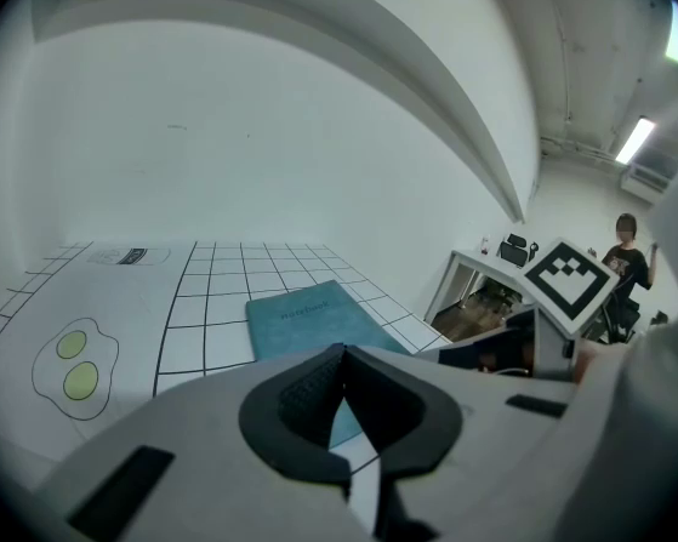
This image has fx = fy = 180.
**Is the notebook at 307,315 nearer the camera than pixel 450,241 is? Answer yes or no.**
yes

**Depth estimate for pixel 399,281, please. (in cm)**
Its depth is about 101.2 cm.

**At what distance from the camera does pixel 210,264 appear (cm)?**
Approximately 33.4 cm.

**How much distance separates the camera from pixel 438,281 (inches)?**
I'd estimate 52.9 in.

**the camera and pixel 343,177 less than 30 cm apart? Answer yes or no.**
no

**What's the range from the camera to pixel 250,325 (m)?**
Estimated at 0.221 m.

